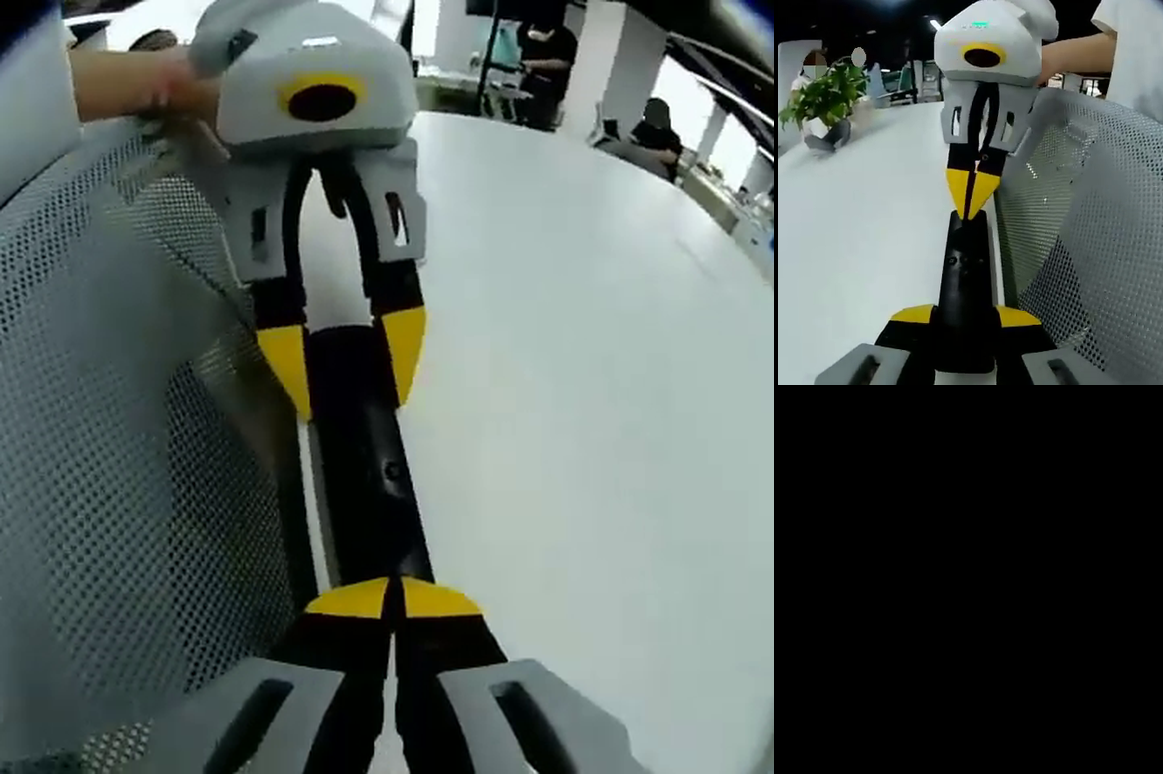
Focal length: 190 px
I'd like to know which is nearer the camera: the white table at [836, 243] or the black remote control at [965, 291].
The black remote control

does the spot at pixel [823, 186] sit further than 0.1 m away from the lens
Yes

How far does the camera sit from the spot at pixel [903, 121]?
0.698 m

